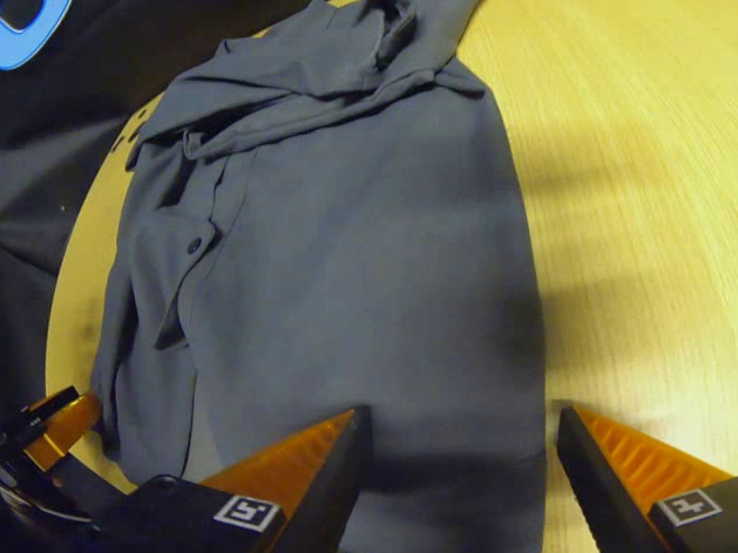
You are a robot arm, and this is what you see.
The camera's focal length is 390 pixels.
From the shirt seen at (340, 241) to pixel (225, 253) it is 9.2cm.
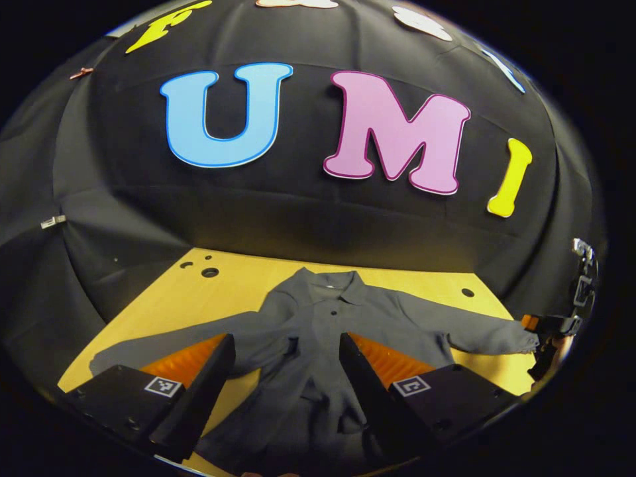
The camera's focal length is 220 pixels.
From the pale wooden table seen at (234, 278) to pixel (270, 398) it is 39.3cm.
